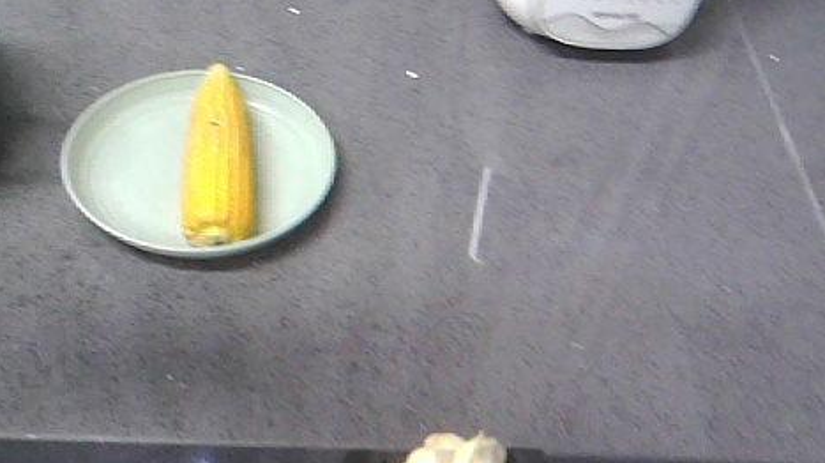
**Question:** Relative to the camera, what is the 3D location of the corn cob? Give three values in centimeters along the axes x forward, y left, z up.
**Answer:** (61.8, 16.5, 6.9)

